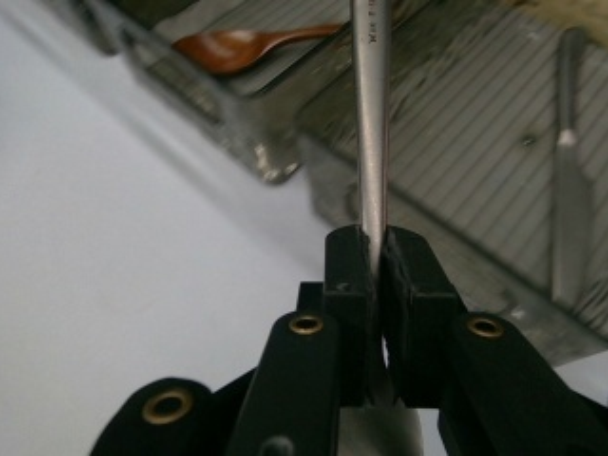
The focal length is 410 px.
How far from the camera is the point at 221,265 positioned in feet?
0.76

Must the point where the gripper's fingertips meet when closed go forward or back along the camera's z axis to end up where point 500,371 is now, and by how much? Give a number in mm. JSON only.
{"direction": "back", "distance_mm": 54}

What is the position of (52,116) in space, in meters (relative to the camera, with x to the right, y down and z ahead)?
(-0.175, -0.077, 0.297)

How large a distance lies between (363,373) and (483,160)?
0.21m

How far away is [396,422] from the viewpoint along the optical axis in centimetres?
8.5

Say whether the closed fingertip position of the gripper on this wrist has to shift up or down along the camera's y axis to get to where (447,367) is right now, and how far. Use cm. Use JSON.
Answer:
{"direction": "down", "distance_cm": 1.7}

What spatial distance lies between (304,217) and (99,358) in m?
0.13

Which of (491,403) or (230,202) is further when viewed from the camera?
(230,202)

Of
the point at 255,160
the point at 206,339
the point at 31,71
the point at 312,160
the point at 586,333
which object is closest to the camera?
the point at 586,333

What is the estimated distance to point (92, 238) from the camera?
0.814ft

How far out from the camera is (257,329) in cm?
21.3

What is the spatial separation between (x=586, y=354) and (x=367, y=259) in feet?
0.34

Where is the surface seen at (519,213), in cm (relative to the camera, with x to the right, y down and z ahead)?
(12.4, -0.8, 22.9)

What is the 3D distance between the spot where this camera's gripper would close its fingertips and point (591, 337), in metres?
0.08

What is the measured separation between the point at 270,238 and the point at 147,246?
0.07 metres

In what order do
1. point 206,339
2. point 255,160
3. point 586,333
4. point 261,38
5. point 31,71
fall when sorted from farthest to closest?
point 31,71 > point 261,38 > point 255,160 > point 206,339 > point 586,333

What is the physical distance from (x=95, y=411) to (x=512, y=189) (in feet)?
0.82

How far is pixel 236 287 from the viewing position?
22.4 centimetres

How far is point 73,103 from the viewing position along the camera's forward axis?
30.1 centimetres

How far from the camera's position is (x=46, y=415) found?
205 millimetres

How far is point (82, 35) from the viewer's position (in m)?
0.32

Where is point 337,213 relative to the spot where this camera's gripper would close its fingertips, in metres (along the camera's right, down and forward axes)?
(0.002, -0.014, 0.104)

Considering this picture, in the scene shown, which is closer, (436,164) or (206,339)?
(206,339)

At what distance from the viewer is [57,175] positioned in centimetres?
27.2

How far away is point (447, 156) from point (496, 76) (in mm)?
80

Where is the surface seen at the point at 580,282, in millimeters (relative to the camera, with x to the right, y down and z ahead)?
(146, 29, 208)
